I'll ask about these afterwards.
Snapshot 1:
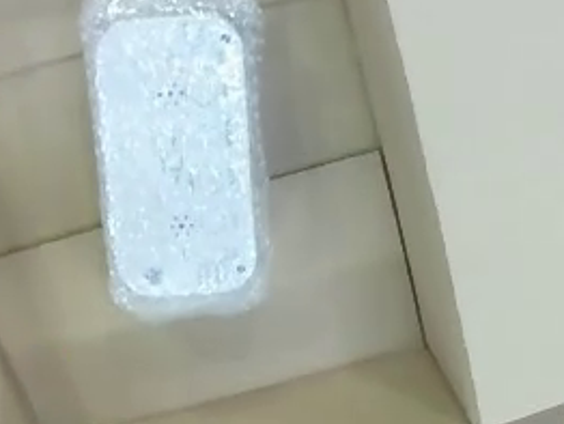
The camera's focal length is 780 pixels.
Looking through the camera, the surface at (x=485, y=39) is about 306 mm away.
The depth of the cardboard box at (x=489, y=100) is 313 mm.
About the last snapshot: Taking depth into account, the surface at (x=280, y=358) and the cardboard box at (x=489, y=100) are 213 mm apart.
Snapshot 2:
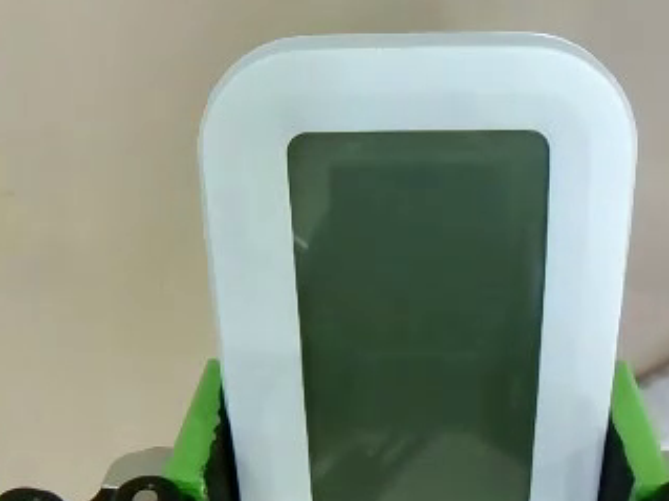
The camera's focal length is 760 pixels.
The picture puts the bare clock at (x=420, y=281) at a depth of 110 mm.
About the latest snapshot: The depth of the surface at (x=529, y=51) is 98 mm.
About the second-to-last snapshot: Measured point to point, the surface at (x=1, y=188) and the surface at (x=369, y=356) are 235 mm apart.
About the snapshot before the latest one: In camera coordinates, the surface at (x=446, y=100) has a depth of 312 mm.
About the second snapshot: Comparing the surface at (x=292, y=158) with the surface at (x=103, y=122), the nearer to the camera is the surface at (x=292, y=158).
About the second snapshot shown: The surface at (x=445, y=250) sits 108 mm from the camera.
